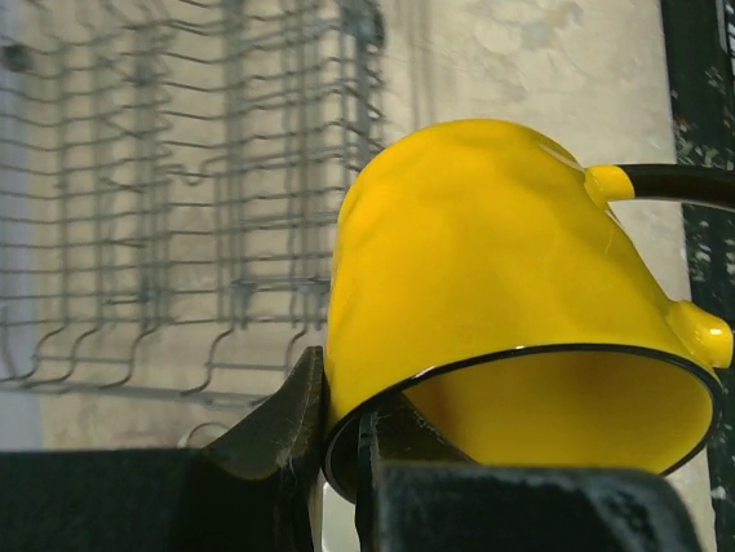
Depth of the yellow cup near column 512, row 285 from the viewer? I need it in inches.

About 3.8 inches from the camera.

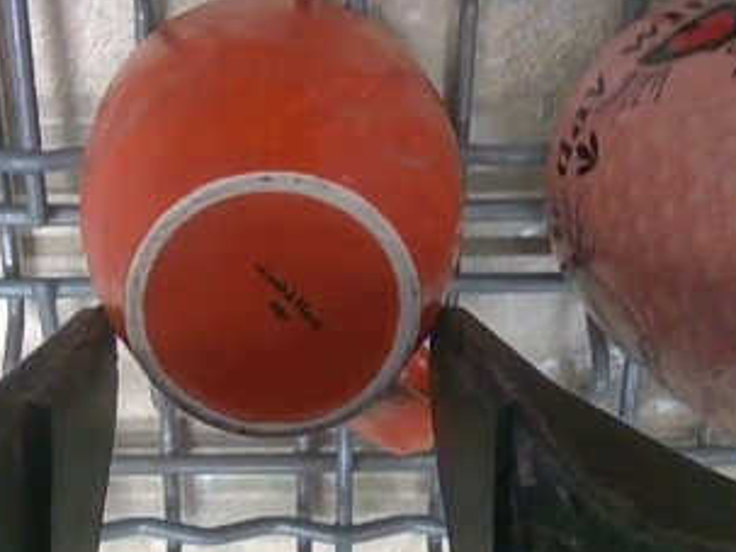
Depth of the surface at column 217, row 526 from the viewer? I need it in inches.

About 8.5 inches from the camera.

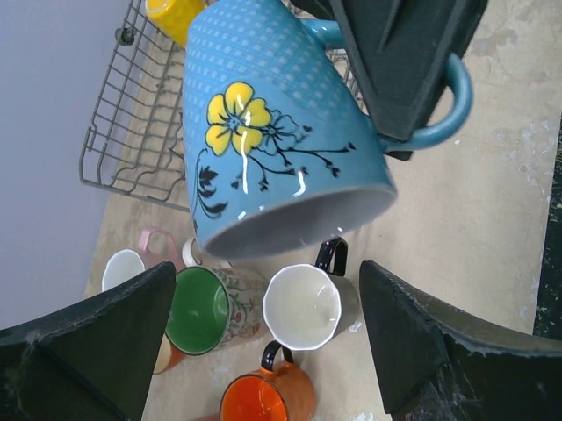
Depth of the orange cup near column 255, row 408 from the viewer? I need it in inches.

About 16.8 inches from the camera.

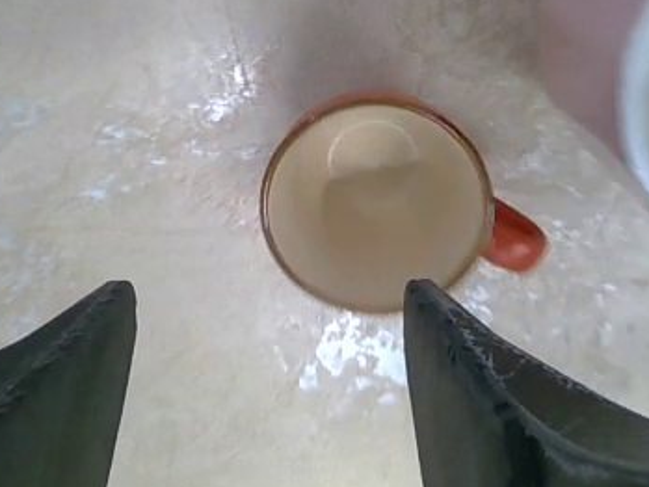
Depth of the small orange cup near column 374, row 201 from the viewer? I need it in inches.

About 8.1 inches from the camera.

